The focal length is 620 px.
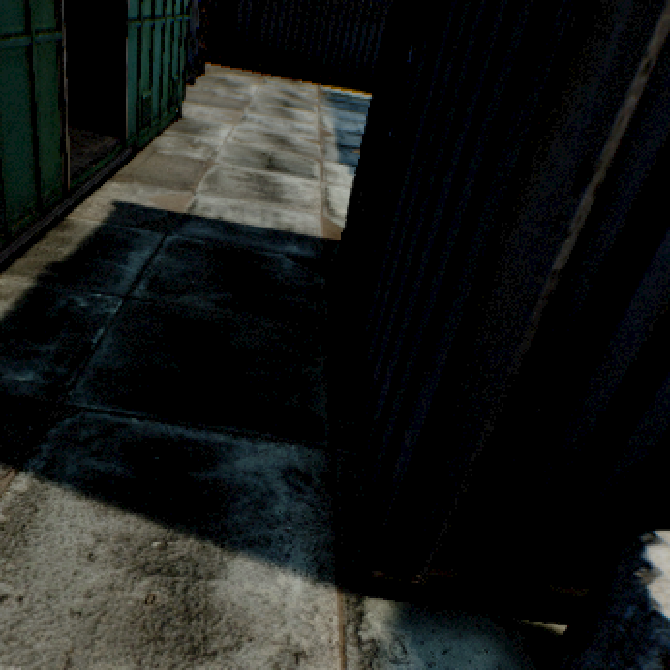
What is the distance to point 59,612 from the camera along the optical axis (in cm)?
263

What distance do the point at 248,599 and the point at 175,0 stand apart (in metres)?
11.6

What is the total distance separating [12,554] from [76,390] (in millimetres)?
1601

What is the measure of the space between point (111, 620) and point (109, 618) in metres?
0.01

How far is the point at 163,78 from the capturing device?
11840mm

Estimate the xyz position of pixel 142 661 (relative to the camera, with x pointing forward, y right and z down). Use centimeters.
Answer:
(250, -87, 146)

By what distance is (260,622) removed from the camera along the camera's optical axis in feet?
9.30

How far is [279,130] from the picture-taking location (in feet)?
50.0

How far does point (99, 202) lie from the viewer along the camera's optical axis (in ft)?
26.7

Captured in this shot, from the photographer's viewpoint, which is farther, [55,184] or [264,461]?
[55,184]

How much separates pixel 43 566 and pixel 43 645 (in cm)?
48

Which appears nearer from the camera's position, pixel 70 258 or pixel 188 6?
pixel 70 258

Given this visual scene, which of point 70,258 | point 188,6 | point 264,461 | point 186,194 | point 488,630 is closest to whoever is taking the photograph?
point 488,630

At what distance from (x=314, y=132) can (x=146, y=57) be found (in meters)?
6.09

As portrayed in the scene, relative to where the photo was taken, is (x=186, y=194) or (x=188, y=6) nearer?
(x=186, y=194)

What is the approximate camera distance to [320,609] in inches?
118

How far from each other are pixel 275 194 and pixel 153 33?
10.4 feet

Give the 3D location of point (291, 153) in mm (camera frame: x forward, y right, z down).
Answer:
(13152, -960, -3461)

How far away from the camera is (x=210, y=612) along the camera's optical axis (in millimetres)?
2820

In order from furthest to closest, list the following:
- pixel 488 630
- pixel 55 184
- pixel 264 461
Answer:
1. pixel 55 184
2. pixel 264 461
3. pixel 488 630

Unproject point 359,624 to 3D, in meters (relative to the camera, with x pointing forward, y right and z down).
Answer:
(2.96, 0.12, 1.48)

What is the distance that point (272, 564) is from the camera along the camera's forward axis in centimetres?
320

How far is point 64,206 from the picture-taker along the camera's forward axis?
22.4ft
